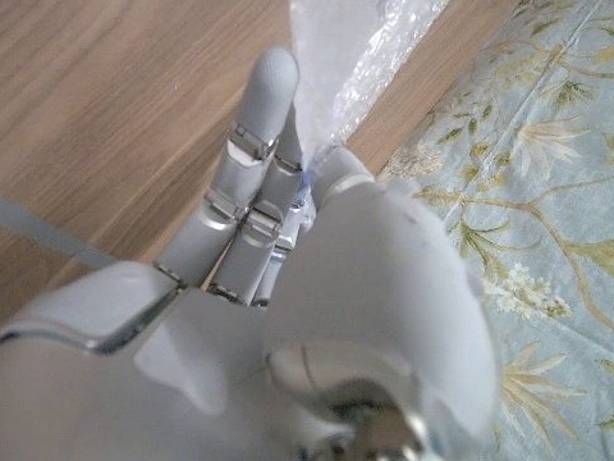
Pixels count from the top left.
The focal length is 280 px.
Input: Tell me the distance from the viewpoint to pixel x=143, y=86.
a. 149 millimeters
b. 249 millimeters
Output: b
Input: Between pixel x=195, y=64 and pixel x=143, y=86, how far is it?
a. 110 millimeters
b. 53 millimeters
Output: b
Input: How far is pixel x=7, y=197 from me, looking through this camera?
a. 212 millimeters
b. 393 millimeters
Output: a
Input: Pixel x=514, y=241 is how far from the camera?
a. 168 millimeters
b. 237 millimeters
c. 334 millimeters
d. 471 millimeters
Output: d
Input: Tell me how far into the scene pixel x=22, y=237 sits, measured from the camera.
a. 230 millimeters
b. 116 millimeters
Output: a
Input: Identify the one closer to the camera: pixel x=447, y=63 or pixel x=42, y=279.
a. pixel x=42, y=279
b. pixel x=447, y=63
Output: a
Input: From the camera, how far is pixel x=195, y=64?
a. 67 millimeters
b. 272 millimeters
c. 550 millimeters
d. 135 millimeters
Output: b
